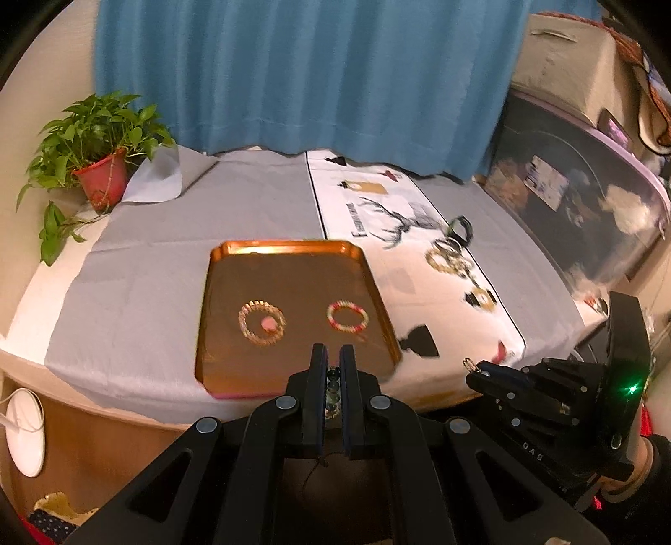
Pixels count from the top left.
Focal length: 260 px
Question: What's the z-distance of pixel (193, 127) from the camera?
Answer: About 55.2 cm.

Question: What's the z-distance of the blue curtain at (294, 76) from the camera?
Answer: About 50.3 cm.

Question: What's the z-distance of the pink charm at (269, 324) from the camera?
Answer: About 33.0 cm.

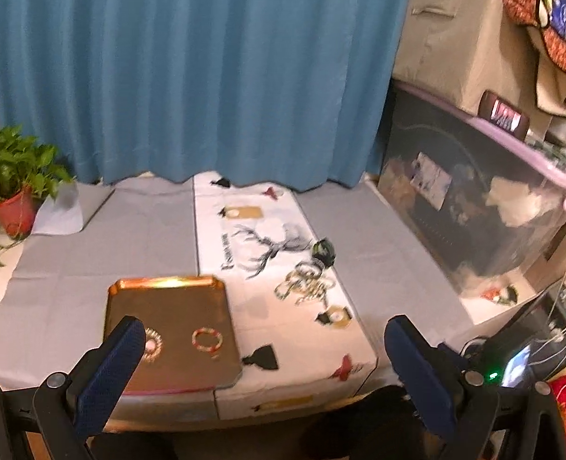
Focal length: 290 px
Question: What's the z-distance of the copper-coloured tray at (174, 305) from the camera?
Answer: About 54.0 cm.

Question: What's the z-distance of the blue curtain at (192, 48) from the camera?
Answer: About 63.5 cm.

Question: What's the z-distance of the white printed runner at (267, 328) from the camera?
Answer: About 53.8 cm.

